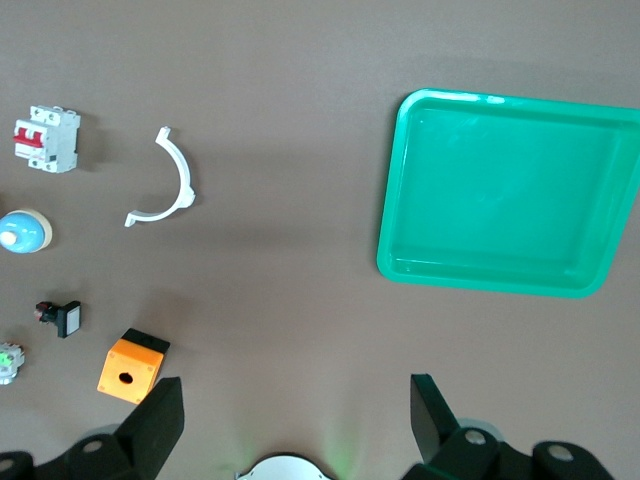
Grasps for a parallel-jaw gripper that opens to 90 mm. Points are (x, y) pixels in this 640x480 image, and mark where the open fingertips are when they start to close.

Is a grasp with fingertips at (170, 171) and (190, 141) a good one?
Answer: Yes

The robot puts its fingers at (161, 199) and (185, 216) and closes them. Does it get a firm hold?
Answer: Yes

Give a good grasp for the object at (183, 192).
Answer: [[175, 190], [201, 203]]

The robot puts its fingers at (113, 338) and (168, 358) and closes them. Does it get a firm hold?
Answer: Yes

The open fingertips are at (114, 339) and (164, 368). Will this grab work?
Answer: Yes

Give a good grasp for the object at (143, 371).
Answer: [[110, 344], [154, 381]]

